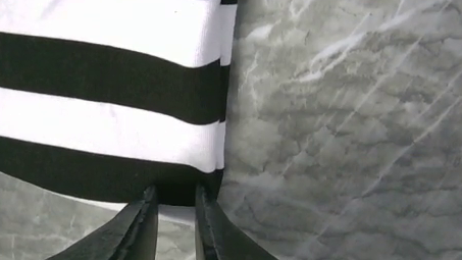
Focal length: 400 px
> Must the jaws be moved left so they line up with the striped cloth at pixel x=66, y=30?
yes
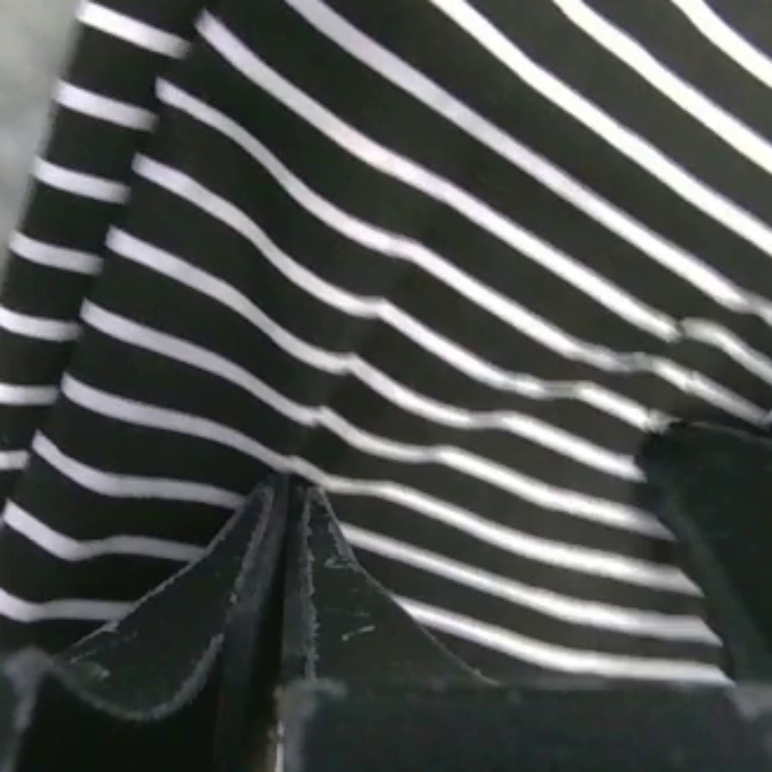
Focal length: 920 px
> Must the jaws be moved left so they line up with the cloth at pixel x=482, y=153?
no
